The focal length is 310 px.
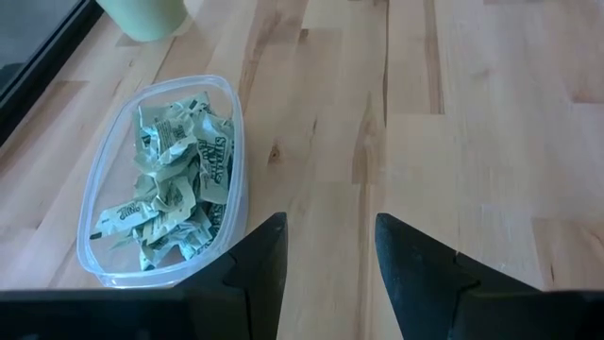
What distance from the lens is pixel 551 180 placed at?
0.641ft

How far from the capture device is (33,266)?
0.727 ft

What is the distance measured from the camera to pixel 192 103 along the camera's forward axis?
20.6 cm

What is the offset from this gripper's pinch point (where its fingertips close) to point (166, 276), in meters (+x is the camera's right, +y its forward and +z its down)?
(-0.081, 0.047, 0.034)

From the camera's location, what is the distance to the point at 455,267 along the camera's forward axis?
2.63 inches

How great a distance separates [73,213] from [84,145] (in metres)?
0.07

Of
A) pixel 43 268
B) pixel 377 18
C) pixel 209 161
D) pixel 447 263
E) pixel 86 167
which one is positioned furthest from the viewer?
pixel 377 18

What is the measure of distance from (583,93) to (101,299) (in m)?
0.31

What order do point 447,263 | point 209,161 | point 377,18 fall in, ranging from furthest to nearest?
1. point 377,18
2. point 209,161
3. point 447,263

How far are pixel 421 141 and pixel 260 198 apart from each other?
12.5cm

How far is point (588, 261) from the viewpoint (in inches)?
6.68

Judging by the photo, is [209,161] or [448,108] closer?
[209,161]

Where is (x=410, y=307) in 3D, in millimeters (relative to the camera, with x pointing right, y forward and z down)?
(28, 80, 35)

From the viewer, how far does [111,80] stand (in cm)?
31.6

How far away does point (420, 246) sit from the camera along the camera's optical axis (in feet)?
0.26

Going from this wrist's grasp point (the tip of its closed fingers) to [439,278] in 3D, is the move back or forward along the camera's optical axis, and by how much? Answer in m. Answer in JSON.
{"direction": "back", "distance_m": 0.044}

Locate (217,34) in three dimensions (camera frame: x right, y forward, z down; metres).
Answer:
(-0.094, 0.329, -0.149)

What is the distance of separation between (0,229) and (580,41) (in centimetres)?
49.5

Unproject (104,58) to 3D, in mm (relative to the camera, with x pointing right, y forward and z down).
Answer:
(-224, 338, -128)

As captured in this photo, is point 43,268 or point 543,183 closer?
point 543,183

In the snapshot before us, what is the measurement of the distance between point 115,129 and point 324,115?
7.58 inches

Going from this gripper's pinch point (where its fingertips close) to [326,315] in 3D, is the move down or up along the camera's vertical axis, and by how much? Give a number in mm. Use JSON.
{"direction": "down", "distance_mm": 64}

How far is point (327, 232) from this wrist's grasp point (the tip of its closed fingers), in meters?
0.09

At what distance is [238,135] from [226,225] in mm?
58

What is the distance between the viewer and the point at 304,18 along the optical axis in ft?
1.05

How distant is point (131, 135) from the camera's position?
273 millimetres

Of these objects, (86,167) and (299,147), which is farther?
(86,167)
